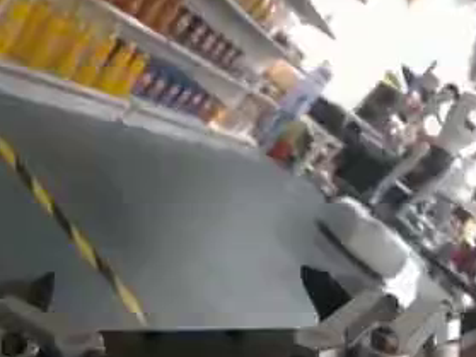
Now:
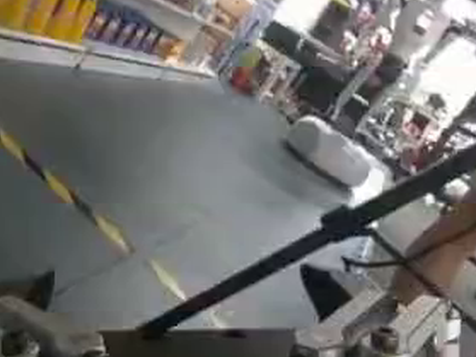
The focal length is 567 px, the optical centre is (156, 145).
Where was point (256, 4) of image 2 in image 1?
[305, 78]
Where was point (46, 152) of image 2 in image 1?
[75, 206]
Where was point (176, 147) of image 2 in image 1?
[207, 215]
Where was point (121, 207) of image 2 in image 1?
[144, 276]
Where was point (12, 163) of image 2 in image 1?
[40, 213]
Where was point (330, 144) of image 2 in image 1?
[366, 229]
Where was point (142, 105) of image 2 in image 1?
[178, 166]
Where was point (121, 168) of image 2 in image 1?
[149, 231]
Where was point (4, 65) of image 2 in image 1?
[47, 112]
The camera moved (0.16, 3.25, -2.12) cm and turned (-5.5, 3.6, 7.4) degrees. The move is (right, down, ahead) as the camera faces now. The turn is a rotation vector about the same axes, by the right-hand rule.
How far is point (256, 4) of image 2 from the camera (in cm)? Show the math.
Same point in image 1: (305, 78)
Lens distortion: small
Corrected for the turn = (305, 78) rotated by (5.5, -3.6, -7.4) degrees = (256, 7)
Shift in y = 7 - 4 = 3 px, too small to triangulate
Depth by eye ~ 407.4 cm
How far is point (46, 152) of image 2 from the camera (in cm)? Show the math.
Same point in image 1: (75, 206)
Lens distortion: small
Corrected for the turn = (75, 206) rotated by (5.5, -3.6, -7.4) degrees = (44, 164)
Shift in y = 164 - 152 = 12 px
Pixels from centre = 164 - 145 = 19 px
Depth = (focal length * move down - pixels from centre * move ahead) / shift = (567 * 3.25 - 19 * (-2.12)) / 12 = (1842.75 - (-40.28)) / 12 = 1883.03 / 12 = 156.9 cm
